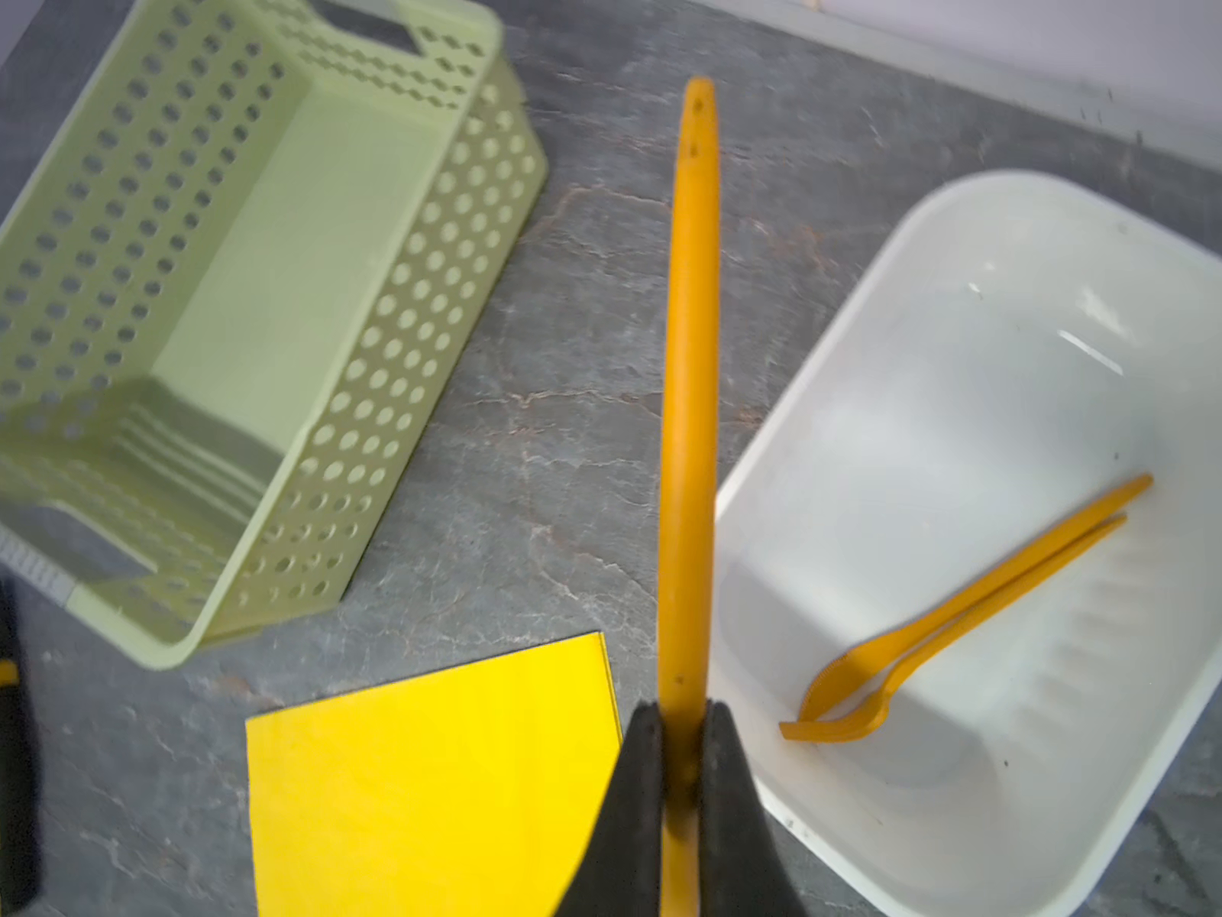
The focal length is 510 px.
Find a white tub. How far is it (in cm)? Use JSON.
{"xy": [1045, 351], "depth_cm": 25.0}
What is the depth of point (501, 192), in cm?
27.4
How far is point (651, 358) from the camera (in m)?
0.283
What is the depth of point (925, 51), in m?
0.300
